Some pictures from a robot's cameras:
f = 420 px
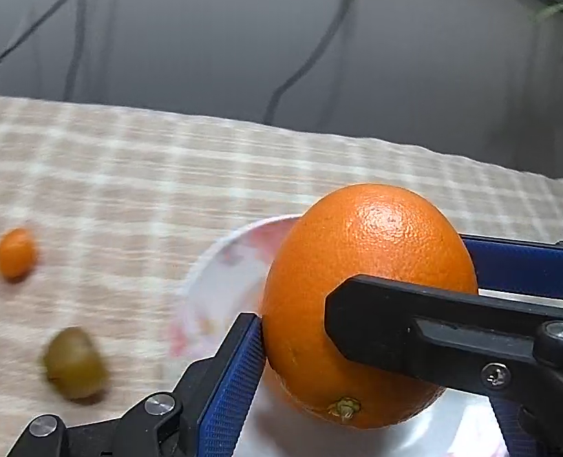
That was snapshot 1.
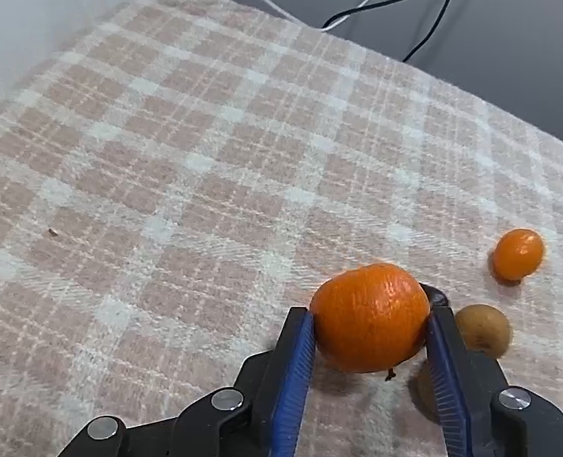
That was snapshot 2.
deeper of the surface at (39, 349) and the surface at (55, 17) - The surface at (55, 17).
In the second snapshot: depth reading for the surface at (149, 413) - 12.0 cm.
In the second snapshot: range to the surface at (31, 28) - 18.1 cm.
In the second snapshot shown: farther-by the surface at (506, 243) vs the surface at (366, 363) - 6.6 cm.
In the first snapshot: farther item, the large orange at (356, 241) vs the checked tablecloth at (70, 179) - The checked tablecloth.
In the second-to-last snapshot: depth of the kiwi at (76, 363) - 16.6 cm.
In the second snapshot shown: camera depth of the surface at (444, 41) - 40.0 cm.
